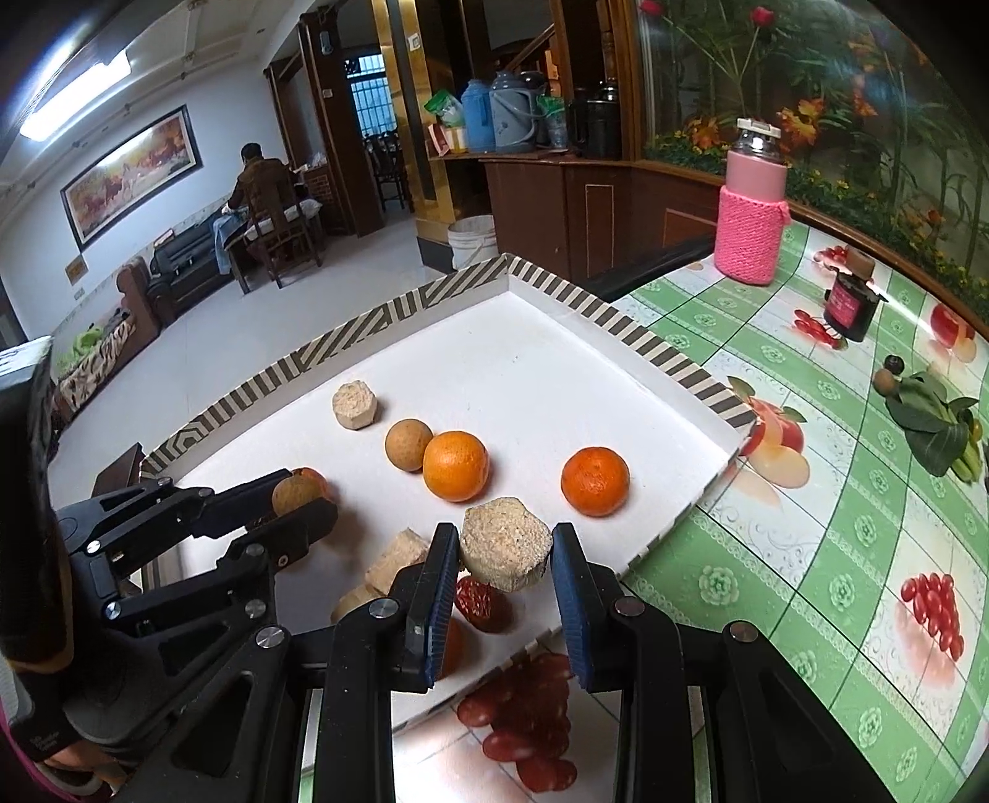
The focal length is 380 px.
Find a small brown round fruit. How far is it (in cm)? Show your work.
Location: (407, 441)
Edge pixels: (397, 467), (415, 419)
Span in the image = sqrt((415 - 397)^2 + (467 - 419)^2) = 51 px
Physical span ≈ 2.7 cm
Distance = focal length * physical span / span in the image = 380 * 2.7 / 51 = 20.1 cm
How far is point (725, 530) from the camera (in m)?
0.17
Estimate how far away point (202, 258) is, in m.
2.89
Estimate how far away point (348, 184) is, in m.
2.68
